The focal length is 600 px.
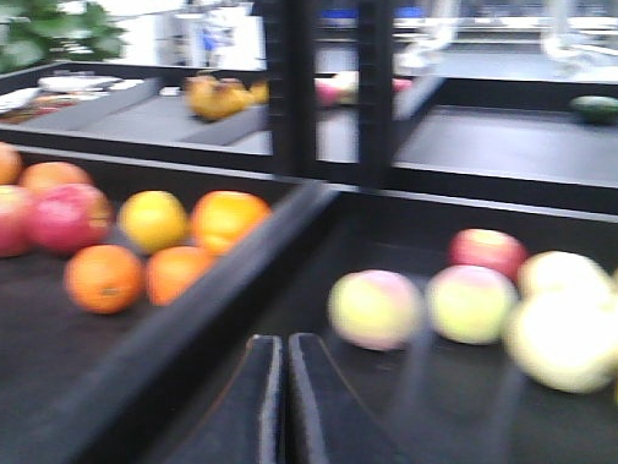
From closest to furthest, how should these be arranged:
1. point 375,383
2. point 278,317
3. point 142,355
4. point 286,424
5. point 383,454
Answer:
point 383,454, point 286,424, point 142,355, point 375,383, point 278,317

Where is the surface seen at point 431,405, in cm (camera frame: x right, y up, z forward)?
(10.4, -15.0, 52.9)

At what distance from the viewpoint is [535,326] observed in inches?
21.03

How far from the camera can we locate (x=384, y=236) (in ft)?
2.706

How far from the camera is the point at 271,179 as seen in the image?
34.19 inches

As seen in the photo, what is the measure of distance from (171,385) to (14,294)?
0.337 metres

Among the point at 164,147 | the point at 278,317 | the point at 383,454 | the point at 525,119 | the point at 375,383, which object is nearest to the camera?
the point at 383,454

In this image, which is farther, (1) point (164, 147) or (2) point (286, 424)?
(1) point (164, 147)

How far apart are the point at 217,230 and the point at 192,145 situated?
0.360m

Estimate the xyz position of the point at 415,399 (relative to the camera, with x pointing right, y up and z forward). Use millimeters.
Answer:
(92, -147, 537)

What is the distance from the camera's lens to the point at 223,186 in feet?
2.960

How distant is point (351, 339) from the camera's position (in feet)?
1.946

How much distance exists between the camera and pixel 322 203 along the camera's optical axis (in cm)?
78.3

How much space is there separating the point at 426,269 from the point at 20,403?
0.474m

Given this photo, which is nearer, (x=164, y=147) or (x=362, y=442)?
(x=362, y=442)

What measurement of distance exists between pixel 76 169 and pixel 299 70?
1.198ft

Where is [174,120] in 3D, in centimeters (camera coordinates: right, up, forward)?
(-33.4, 27.5, 148.3)

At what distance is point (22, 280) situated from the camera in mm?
734

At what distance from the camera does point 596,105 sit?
132.8cm

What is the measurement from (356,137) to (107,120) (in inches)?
35.12

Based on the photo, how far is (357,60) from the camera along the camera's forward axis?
30.91 inches

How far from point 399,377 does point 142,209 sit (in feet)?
1.275

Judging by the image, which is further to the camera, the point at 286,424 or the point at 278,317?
the point at 278,317
